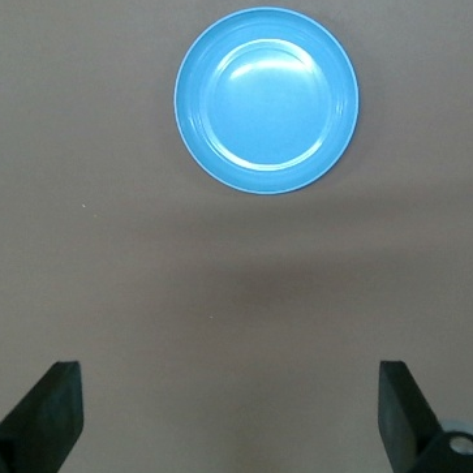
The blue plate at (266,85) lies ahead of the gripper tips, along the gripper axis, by 400 mm.
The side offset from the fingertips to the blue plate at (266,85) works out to 13 mm to the right.
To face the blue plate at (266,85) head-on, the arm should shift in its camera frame up.
